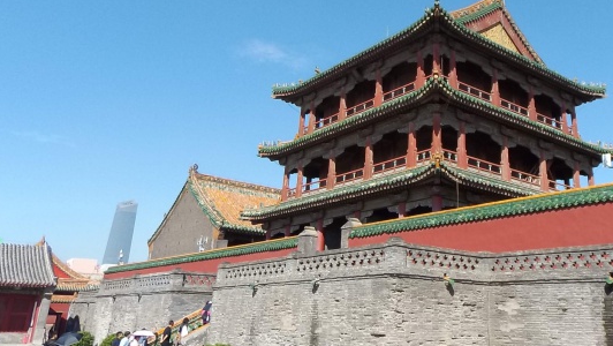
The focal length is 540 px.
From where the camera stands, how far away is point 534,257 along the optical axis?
11992 mm

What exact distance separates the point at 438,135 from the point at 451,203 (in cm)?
265

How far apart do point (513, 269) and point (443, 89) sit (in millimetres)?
9207

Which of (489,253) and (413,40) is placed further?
(413,40)

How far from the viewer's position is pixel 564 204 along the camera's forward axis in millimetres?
12667

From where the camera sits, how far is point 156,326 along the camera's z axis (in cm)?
2253

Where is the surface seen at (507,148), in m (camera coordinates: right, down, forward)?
(8.58, -1.02, 22.10)

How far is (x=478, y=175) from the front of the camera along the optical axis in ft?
66.1

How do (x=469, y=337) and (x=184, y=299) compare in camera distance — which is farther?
(x=184, y=299)

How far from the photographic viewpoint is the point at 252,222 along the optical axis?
2928 cm

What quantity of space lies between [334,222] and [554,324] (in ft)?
48.6

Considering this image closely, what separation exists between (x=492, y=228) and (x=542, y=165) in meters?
10.2

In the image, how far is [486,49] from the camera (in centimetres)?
2249

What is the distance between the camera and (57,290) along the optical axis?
36450 millimetres

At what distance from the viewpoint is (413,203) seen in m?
20.5

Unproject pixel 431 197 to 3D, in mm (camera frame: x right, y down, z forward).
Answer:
(4676, 913, 19806)

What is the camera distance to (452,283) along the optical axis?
12.3 meters

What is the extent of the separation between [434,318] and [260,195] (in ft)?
89.2

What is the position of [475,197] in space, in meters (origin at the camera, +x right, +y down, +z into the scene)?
(6.63, 0.98, 20.65)

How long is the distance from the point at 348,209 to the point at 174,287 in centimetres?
730

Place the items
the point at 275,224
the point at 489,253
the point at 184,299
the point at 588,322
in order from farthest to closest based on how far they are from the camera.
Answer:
the point at 275,224
the point at 184,299
the point at 489,253
the point at 588,322

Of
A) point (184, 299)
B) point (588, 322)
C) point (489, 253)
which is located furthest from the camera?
point (184, 299)
